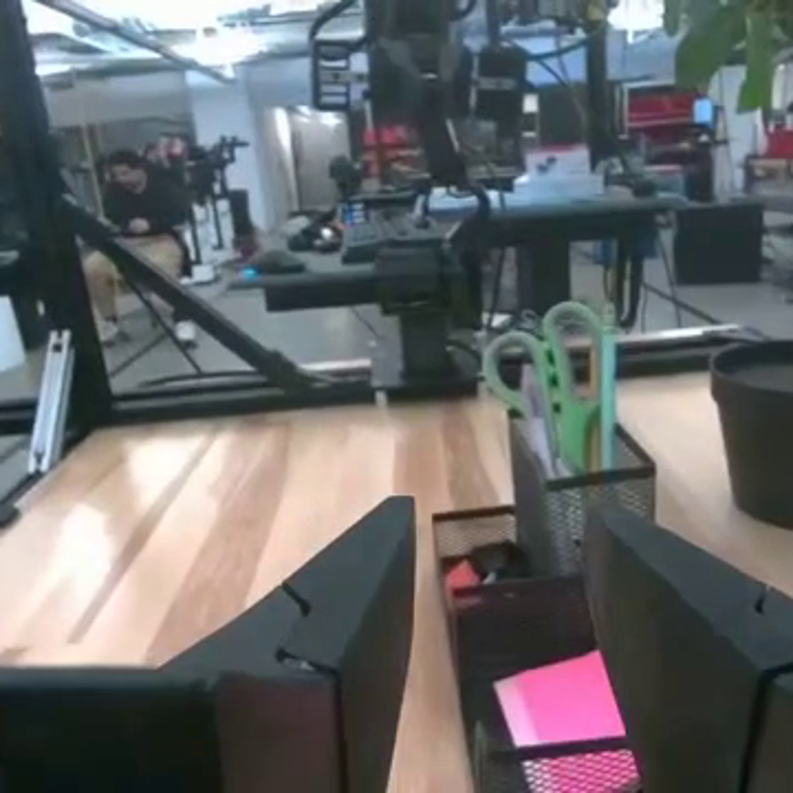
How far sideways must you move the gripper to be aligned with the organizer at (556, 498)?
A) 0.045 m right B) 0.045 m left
A
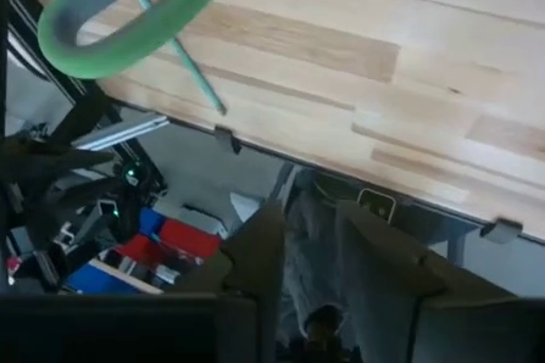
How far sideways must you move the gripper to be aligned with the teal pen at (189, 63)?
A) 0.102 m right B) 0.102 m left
B
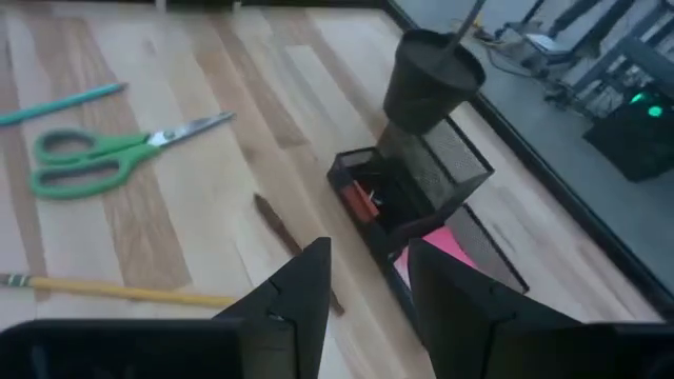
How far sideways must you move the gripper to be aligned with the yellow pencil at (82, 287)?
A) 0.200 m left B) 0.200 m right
A
